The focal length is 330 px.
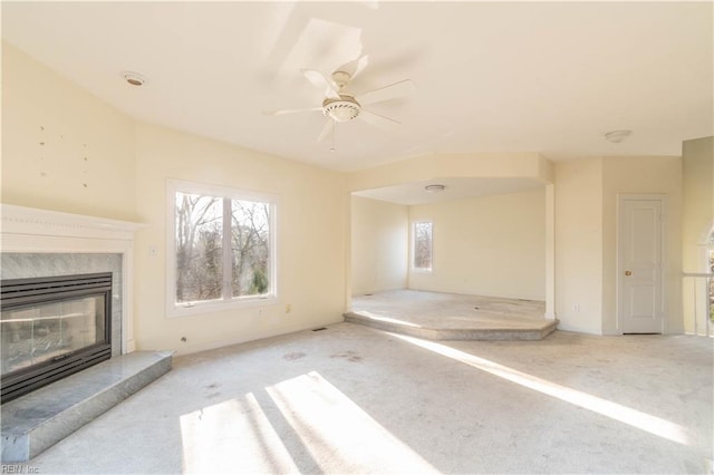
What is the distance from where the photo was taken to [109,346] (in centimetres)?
323

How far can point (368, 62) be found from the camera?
96.7 inches

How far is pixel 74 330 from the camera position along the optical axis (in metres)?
2.93

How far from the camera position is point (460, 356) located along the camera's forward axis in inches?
158

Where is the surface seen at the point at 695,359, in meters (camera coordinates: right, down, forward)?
(3.95, 1.43, 3.84)

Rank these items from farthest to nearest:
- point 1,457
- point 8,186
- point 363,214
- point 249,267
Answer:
point 363,214 > point 249,267 > point 8,186 > point 1,457

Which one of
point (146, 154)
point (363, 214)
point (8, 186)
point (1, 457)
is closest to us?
point (1, 457)

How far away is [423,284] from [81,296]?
7541 mm

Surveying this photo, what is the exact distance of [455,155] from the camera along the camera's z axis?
4707mm

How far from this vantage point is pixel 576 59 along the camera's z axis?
2.43m

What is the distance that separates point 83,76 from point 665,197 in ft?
24.1

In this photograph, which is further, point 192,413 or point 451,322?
point 451,322

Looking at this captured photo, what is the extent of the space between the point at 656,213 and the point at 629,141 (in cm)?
155

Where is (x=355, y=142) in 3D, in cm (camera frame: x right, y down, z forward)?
(-2, -124, 427)

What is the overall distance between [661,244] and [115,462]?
22.6ft

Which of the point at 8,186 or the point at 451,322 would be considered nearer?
the point at 8,186

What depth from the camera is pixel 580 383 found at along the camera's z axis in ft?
10.5

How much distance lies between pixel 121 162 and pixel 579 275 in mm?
6350

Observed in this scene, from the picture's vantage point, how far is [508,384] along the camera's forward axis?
317 centimetres

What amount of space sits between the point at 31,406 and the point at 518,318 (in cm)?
579

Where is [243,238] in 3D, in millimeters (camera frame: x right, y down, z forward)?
(-1601, 8, 4652)

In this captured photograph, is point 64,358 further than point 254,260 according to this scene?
No

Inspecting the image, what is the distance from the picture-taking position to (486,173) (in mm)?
4719
